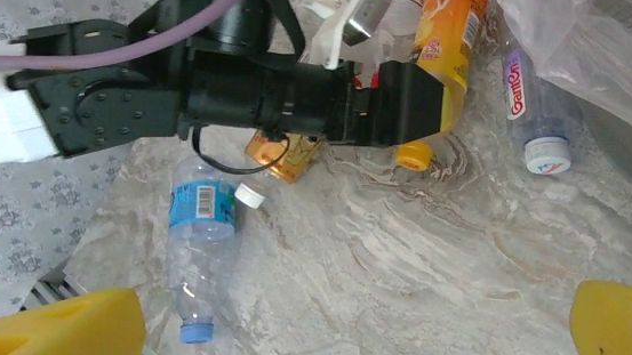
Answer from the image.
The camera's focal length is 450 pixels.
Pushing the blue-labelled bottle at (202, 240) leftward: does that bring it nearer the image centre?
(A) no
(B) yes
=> A
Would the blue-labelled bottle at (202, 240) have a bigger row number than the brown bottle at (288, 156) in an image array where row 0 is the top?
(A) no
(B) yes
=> B
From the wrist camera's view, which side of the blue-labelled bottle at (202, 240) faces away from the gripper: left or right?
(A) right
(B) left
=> B
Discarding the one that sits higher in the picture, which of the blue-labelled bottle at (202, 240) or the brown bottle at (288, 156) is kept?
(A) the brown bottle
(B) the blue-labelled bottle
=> B
